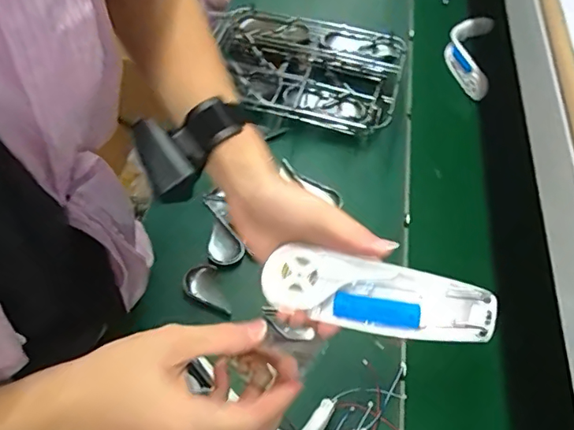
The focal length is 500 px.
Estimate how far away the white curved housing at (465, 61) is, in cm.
98.6
